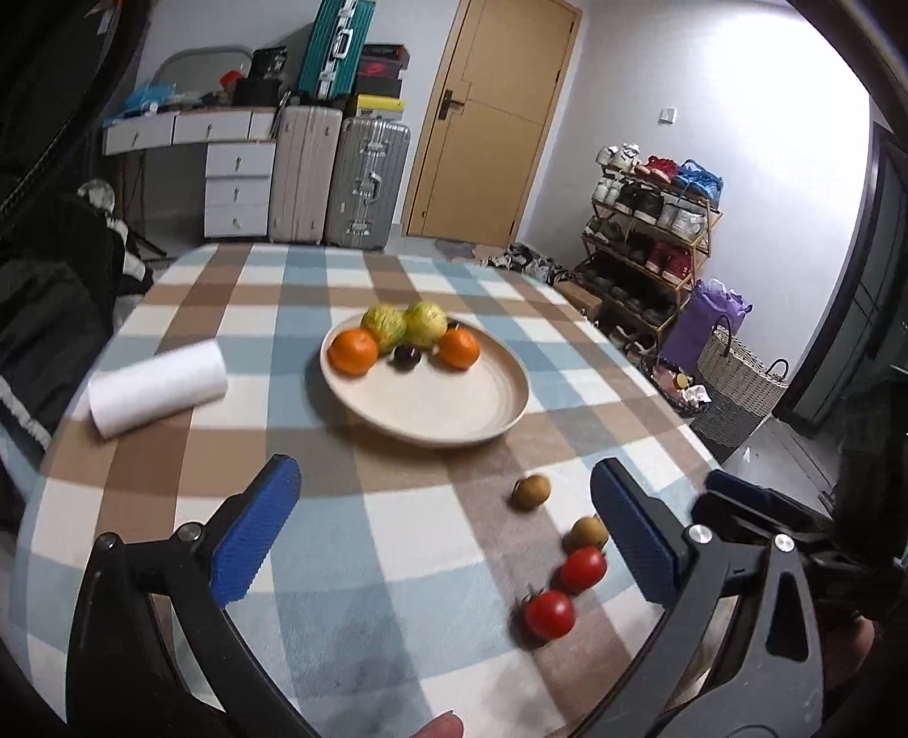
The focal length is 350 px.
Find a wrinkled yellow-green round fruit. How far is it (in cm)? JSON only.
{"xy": [383, 321], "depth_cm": 38.8}
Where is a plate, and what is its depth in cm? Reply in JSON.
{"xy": [430, 406], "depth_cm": 35.8}
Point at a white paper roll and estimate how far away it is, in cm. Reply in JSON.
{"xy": [184, 377], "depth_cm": 24.9}
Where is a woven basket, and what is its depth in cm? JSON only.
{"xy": [723, 377], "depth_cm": 98.8}
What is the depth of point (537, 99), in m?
2.525
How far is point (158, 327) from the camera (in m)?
0.338
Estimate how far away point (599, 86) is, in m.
2.210
